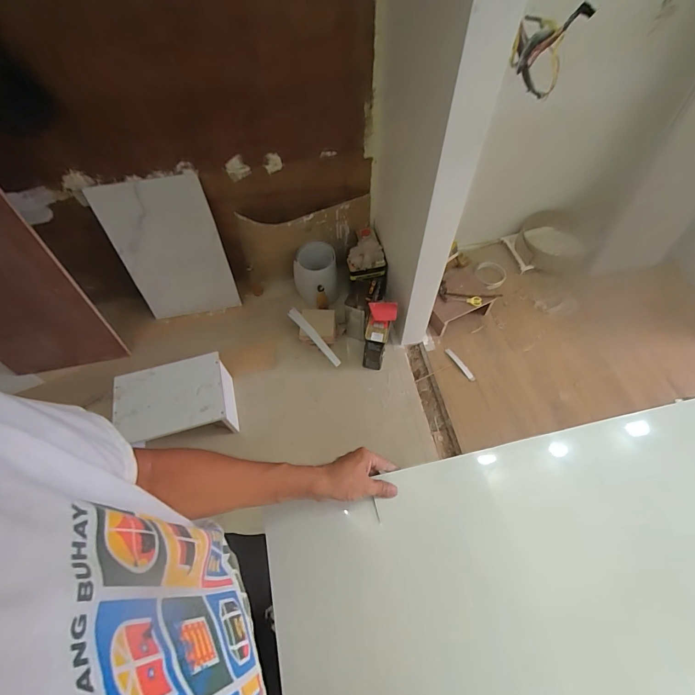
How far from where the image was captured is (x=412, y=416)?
1.520m

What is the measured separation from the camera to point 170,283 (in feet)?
5.335

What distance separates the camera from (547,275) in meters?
1.740

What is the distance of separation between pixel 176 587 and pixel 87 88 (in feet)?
4.341

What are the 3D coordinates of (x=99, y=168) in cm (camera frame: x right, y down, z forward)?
(-84.0, -60.8, 122.2)

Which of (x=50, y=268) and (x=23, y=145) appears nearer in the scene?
(x=23, y=145)

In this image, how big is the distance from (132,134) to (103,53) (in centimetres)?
22.4

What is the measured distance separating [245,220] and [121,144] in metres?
0.465

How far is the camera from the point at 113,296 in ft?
5.214

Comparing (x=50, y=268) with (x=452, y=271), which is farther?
(x=452, y=271)

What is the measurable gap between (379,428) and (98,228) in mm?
1370

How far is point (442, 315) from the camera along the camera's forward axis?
1.616 metres

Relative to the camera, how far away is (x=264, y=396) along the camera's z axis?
62.39 inches

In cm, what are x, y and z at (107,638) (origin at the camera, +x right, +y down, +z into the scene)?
(-15.0, 18.2, 22.5)

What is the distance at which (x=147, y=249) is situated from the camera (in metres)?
1.507

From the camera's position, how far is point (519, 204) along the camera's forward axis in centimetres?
179.5

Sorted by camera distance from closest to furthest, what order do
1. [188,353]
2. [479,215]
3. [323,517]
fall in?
[323,517] < [188,353] < [479,215]

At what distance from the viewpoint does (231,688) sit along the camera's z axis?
0.314m

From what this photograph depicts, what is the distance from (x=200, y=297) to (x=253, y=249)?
36.2 centimetres

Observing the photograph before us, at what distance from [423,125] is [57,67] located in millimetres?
1083

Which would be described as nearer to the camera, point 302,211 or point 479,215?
point 302,211

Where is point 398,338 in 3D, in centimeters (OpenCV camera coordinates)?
(23.2, -4.1, 163.1)

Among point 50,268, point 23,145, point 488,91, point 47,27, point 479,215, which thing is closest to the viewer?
point 488,91
